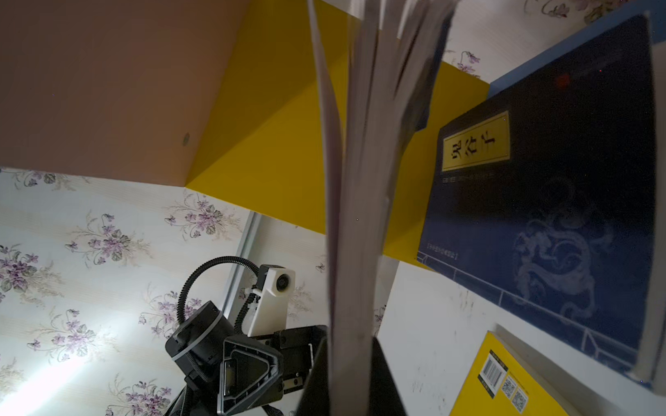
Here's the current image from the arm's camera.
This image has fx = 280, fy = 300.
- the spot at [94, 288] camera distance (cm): 69.0
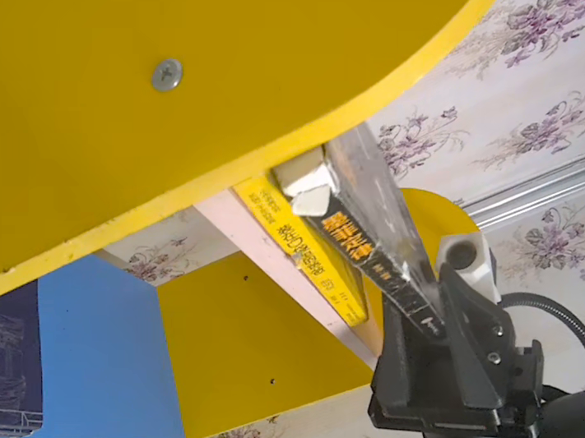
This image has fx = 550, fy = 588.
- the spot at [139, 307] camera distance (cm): 66.3
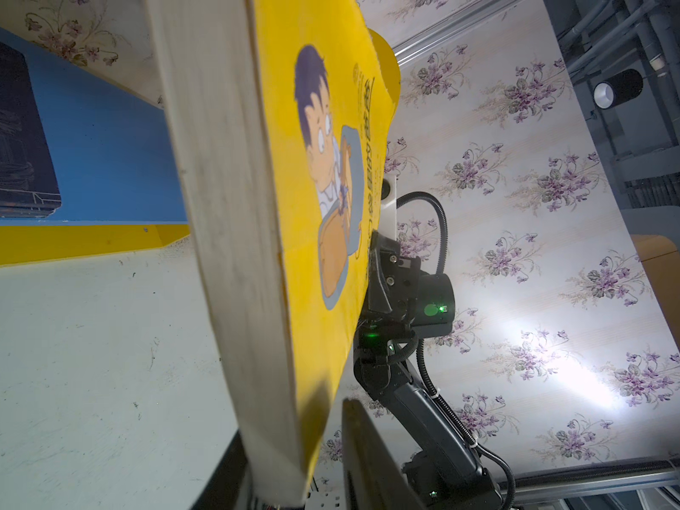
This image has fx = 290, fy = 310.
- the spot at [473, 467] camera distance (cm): 41.0
